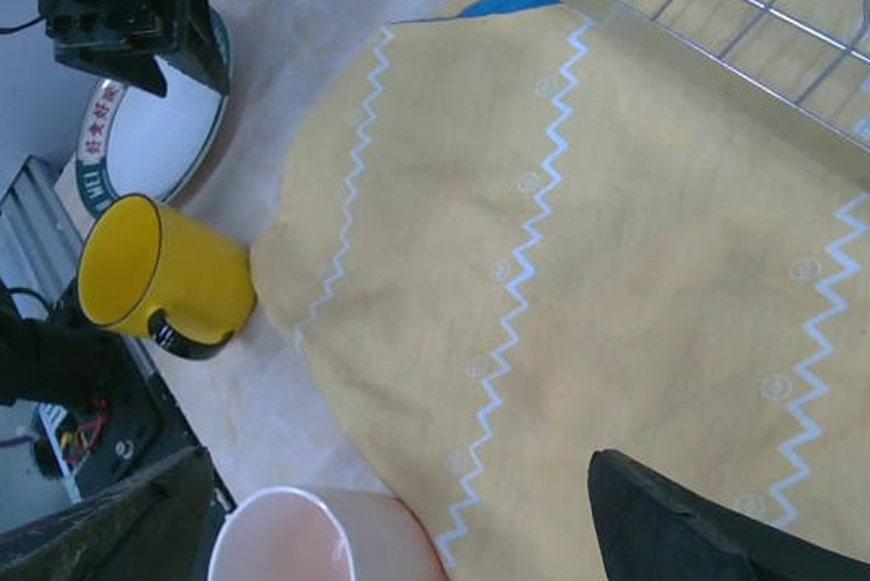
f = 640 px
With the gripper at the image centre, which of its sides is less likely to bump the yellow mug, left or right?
right
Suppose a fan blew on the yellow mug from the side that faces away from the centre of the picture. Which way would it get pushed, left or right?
right
